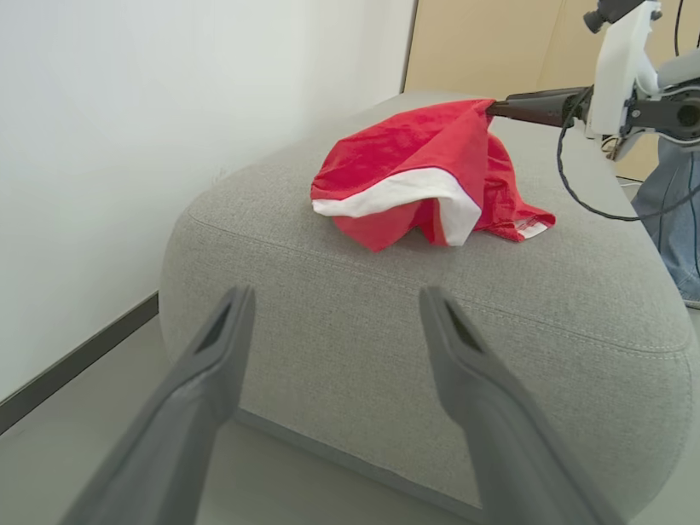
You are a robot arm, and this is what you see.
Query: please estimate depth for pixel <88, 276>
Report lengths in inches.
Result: Approx. 25.6 in.
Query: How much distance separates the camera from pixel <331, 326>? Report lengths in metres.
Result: Approx. 0.397 m.
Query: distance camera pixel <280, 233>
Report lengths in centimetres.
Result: Approx. 41.9 cm.
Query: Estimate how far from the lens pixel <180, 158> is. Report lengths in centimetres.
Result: Approx. 77.4 cm.
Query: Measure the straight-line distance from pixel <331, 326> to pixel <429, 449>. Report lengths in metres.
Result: Approx. 0.155 m.
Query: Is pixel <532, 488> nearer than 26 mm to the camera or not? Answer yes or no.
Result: No.
